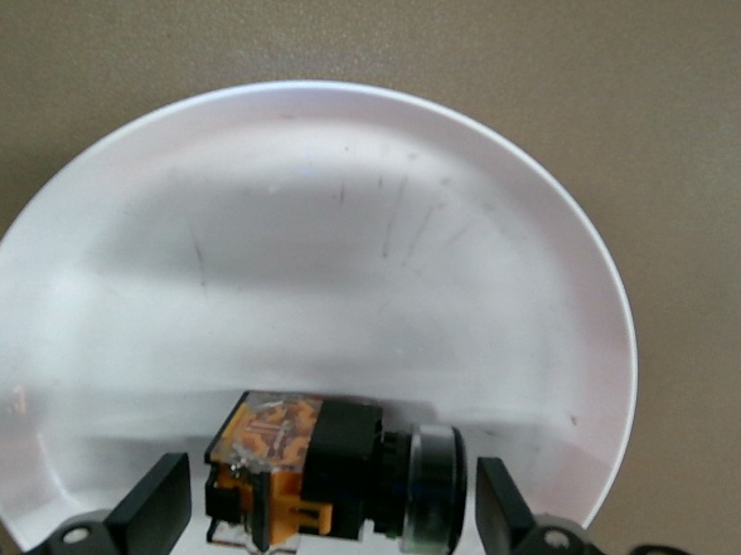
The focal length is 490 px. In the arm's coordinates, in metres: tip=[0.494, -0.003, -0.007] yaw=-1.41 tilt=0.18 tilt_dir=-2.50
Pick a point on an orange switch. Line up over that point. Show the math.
Orange switch: at (329, 472)
Spot straight below the gripper: (337, 468)
Offset right in the picture ~ -0.003 m
Offset up in the picture ~ 0.025 m
Picture right, in the arm's axes = (cos(yaw), sin(yaw)) = (cos(-1.41), sin(-1.41)) = (0.160, -0.987)
Picture up, in the arm's axes = (-sin(yaw), cos(yaw)) = (0.987, 0.160)
Move = offset right * picture right + offset up * picture up = -0.003 * (0.160, -0.987) + 0.025 * (0.987, 0.160) = (0.024, 0.007) m
Target = tip + move = (0.494, -0.003) + (0.024, 0.007) = (0.518, 0.004) m
Distance to move = sqrt(0.024**2 + 0.007**2) = 0.025 m
Lined up already (within 0.02 m)? 0.025 >= 0.02, so no
